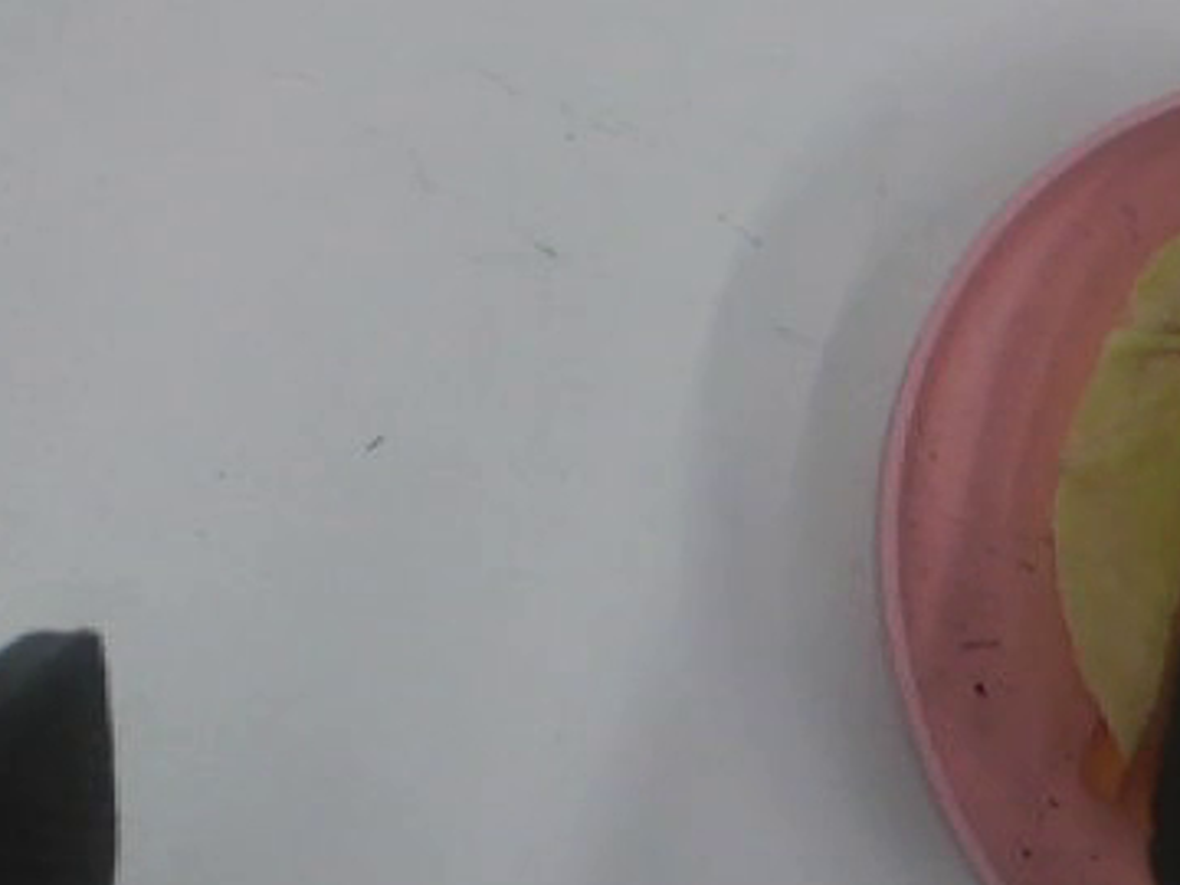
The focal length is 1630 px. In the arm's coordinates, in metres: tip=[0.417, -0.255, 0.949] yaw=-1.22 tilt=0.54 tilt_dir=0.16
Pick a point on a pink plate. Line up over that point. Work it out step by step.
Pink plate: pixel (1001, 709)
Spot straight below the gripper: (495, 651)
Error right in the picture: about 0.100 m
Error up in the picture: about -0.011 m
Picture right, in the arm's axes = (cos(yaw), sin(yaw)) = (cos(-1.22), sin(-1.22)) = (0.344, -0.939)
Picture up, in the arm's axes = (-sin(yaw), cos(yaw)) = (0.939, 0.344)
Move = error right * picture right + error up * picture up = 0.100 * (0.344, -0.939) + (-0.011) * (0.939, 0.344) = (0.024, -0.098) m
Target = tip + move = (0.417, -0.255) + (0.024, -0.098) = (0.441, -0.353) m
Distance to move = sqrt(0.024^2 + (-0.098)^2) = 0.101 m
Lined up before moving (within 0.02 m)? 0.101 >= 0.02, so no
